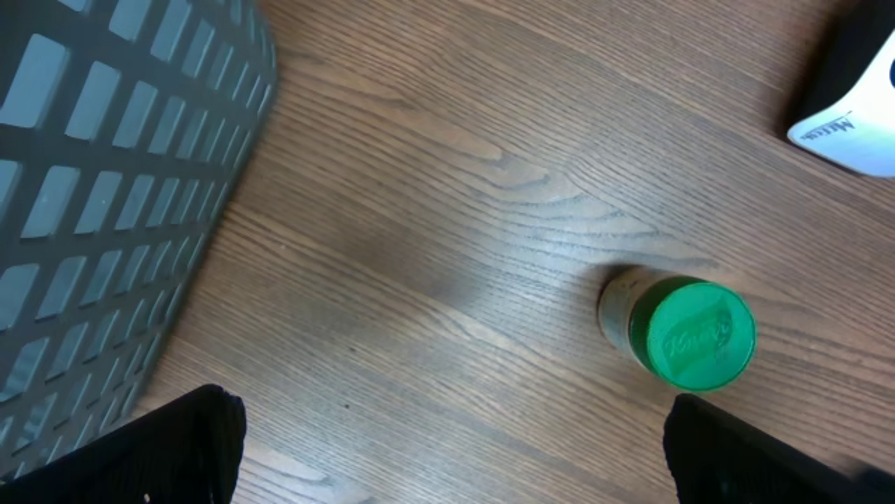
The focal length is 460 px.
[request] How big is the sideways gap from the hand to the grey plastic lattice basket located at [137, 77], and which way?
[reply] left: 11.5 centimetres
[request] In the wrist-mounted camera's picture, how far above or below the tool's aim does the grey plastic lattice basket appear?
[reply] up: 5.7 centimetres
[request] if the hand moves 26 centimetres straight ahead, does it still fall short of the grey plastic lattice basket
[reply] no
